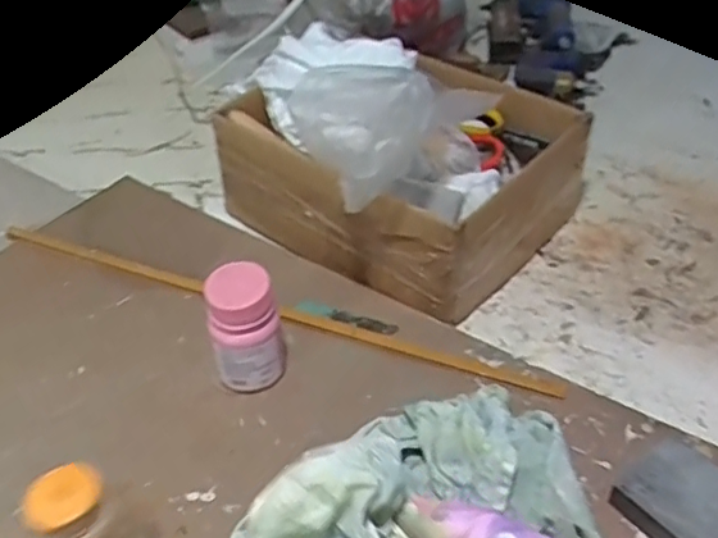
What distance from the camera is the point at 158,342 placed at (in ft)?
2.138

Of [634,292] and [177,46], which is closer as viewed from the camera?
[634,292]

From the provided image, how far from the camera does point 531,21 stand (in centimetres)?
123.4

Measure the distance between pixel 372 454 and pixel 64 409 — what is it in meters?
0.355

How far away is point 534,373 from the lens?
609mm

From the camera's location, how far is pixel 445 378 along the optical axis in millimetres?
607

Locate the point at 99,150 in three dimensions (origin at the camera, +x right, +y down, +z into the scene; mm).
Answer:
(-344, -157, 954)

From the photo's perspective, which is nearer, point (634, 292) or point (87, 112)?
point (634, 292)

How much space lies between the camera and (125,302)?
0.690 metres

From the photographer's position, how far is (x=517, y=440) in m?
0.489

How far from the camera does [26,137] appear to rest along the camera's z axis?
0.960m

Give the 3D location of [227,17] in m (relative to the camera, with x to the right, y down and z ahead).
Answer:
(-0.210, -0.402, 1.149)

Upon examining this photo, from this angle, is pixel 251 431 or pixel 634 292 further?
pixel 634 292

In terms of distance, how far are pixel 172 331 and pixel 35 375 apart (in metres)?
0.122

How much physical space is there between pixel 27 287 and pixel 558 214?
54.7 centimetres

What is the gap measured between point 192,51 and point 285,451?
29.65 inches

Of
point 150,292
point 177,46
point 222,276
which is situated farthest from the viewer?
point 177,46

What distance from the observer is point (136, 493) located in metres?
0.534

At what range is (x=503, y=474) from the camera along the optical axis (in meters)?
0.467

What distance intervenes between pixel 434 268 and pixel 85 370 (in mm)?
320

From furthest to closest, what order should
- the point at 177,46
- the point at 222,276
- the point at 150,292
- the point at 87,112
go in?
1. the point at 177,46
2. the point at 87,112
3. the point at 150,292
4. the point at 222,276

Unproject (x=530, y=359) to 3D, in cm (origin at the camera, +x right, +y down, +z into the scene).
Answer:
(15.2, 8.1, 64.2)

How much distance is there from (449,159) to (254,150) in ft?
0.652
